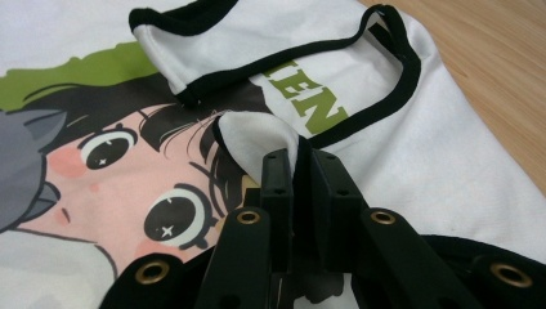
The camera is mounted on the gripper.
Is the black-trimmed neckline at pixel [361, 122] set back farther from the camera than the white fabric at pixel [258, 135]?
yes
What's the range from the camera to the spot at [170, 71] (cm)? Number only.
12.8
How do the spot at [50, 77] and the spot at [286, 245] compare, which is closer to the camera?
spot at [286, 245]
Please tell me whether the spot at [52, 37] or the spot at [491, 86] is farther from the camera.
spot at [491, 86]
